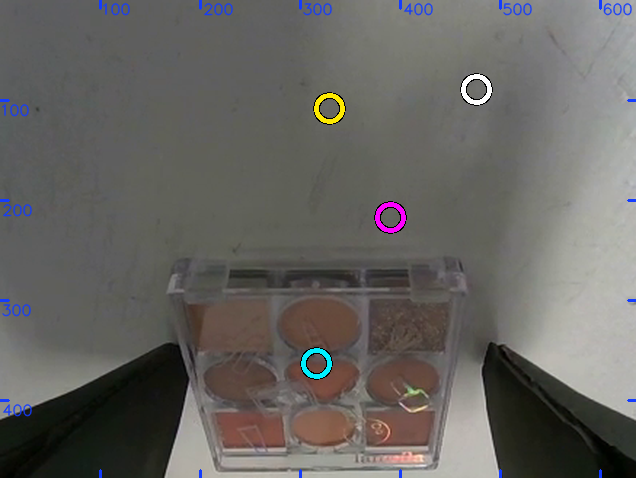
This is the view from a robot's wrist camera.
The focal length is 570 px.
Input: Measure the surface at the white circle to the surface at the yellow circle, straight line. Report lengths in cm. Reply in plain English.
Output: The distance separating the surface at the white circle and the surface at the yellow circle is roughly 2.7 cm.
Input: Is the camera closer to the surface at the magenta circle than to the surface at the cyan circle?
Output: Yes
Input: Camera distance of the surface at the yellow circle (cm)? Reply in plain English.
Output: The surface at the yellow circle appears at a camera distance of 10.8 cm.
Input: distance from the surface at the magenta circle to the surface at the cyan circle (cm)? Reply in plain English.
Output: In the real scene, the surface at the magenta circle and the surface at the cyan circle are separated by 4.4 cm, point to point.
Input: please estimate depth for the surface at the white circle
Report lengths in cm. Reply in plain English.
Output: The range from the camera to the surface at the white circle is 10.4 cm.
